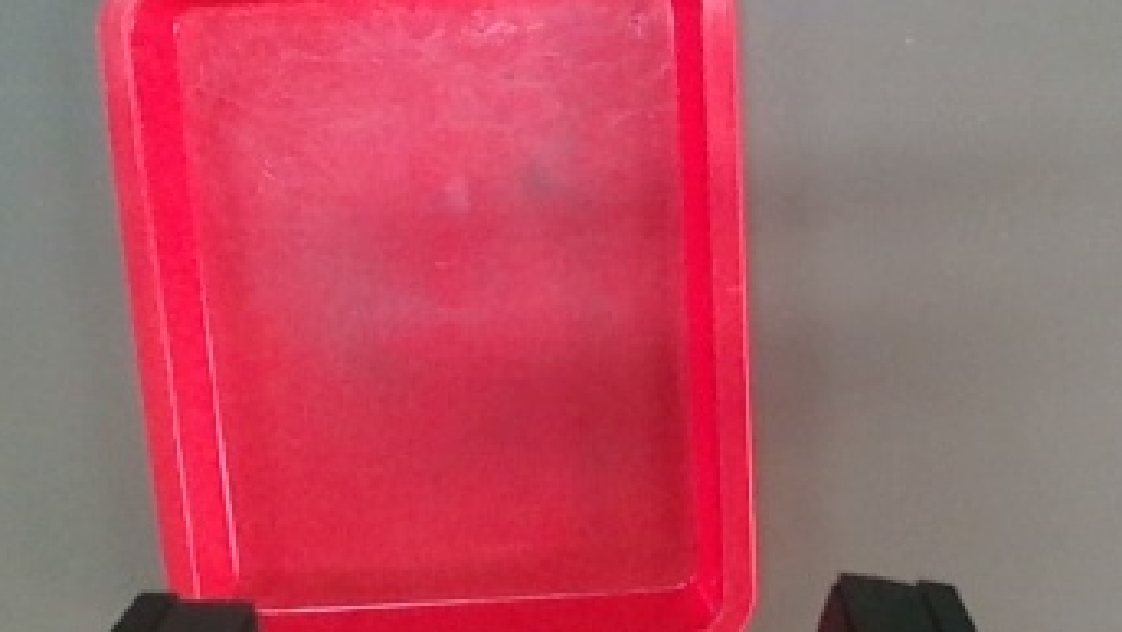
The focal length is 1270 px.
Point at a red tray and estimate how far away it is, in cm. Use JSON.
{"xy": [433, 171], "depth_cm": 56.5}
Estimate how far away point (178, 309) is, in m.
0.556
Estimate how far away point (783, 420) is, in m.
0.591
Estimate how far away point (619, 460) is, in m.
0.592
